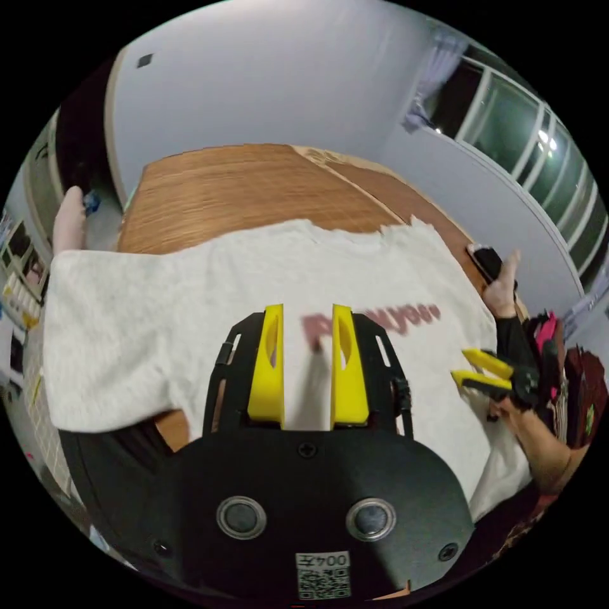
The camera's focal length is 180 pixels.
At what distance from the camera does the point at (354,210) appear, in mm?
516 mm, roughly.
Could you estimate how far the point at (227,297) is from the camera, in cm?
Somewhere near 25.7 cm.
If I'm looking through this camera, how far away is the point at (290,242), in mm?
I'd say 357 mm.
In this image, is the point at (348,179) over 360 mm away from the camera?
yes
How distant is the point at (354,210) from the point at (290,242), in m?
Best guess: 0.303 m.
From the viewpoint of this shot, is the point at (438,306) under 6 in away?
no
